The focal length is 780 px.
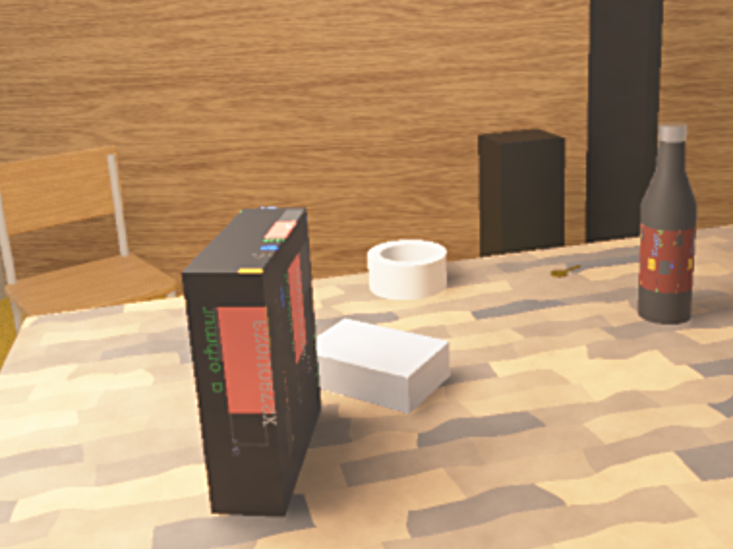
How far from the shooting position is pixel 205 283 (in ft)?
1.873

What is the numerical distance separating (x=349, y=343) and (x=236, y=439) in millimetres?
240

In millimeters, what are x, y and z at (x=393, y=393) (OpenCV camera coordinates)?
(25, 114, 773)

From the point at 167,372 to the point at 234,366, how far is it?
31.7cm

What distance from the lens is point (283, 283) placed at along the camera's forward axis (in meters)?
0.628

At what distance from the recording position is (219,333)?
58.4 centimetres

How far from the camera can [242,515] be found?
2.095ft

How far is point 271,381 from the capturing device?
1.946 feet

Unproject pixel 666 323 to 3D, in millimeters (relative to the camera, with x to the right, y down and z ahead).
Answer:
(348, 56, 930)

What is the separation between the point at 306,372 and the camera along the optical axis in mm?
718

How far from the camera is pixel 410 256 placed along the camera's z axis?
1.115 m

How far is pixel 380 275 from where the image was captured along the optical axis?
3.433 feet

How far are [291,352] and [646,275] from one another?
1.570 ft

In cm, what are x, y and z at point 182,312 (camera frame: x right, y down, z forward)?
(-24.6, 4.9, 104.2)

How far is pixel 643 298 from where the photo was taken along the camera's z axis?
3.086 feet
